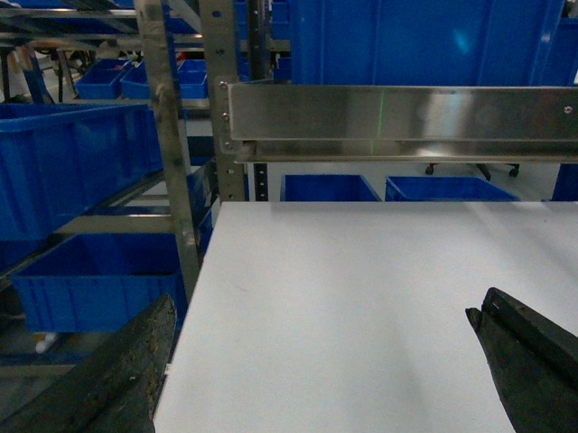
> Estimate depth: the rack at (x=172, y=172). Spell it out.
twenty-five inches
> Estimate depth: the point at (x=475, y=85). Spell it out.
nineteen inches
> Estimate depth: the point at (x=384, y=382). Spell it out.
twelve inches
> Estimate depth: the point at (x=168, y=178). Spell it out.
twenty-six inches
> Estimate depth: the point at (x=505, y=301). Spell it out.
four inches
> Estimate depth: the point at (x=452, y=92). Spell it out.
eighteen inches
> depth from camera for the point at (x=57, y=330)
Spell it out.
forty inches
